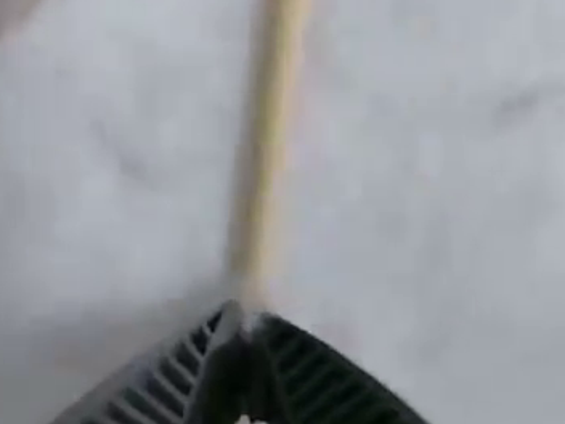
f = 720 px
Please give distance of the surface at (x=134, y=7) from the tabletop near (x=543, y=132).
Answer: around 6.6 cm
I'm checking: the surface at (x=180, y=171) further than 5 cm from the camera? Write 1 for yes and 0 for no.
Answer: 1
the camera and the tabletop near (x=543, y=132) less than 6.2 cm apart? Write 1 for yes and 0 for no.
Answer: 0
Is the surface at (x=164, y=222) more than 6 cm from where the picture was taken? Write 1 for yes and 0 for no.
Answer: 1
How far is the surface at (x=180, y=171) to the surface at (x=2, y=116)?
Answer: around 2.9 cm
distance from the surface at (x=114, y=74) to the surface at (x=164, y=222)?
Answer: around 2.6 cm
